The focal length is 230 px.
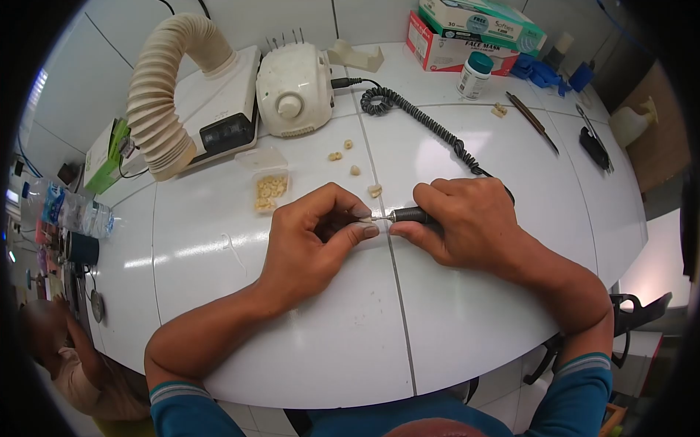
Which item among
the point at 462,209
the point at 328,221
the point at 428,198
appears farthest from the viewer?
the point at 328,221

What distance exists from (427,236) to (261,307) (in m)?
0.183

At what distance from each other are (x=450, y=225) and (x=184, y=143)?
0.280 meters

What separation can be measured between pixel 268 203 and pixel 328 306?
5.90 inches

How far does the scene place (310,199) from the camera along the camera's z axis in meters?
0.199

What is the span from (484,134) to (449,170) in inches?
3.64

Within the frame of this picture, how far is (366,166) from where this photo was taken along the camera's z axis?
11.41 inches

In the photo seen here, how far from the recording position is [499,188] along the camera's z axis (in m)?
0.202

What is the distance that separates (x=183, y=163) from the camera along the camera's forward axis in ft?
0.606

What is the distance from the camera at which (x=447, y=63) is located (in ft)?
0.988

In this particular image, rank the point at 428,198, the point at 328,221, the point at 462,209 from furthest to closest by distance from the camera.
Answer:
the point at 328,221 > the point at 428,198 > the point at 462,209

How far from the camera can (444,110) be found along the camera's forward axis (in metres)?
0.302

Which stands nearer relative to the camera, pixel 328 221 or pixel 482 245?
pixel 482 245

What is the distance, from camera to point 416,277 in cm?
25.2

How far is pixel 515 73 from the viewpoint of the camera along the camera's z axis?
0.305 m

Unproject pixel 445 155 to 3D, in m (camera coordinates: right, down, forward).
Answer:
(0.134, -0.089, 0.289)

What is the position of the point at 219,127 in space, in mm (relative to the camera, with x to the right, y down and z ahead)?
(-176, -125, 250)

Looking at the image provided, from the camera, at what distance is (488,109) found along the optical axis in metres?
0.296

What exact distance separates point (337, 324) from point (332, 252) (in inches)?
3.81

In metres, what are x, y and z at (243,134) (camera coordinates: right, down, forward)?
(-0.140, -0.112, 0.261)

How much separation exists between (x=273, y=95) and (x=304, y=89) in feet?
0.135

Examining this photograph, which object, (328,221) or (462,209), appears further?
(328,221)
